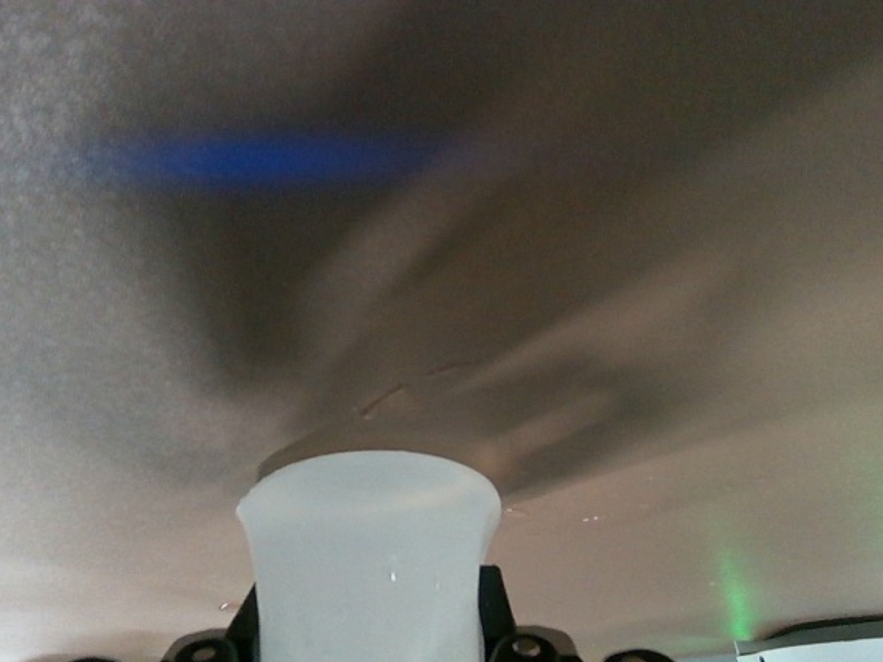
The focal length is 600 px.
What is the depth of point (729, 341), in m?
0.100
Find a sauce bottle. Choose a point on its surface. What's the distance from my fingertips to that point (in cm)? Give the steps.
Where the fingertips would meet: at (381, 591), depth ~ 16.4 cm
Sauce bottle: at (368, 574), depth ~ 12.4 cm
Ahead = object depth - fingertip depth = 12.4 - 16.4 = -4.0 cm
Right of the fingertips ~ 0.0 cm
Down from the fingertips ~ -1.8 cm
Distance = sqrt(ahead**2 + right**2 + down**2) = sqrt((-4.0)**2 + 0.0**2 + (-1.8)**2) = 4.4 cm
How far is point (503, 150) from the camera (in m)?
0.066
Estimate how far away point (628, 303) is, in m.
0.091
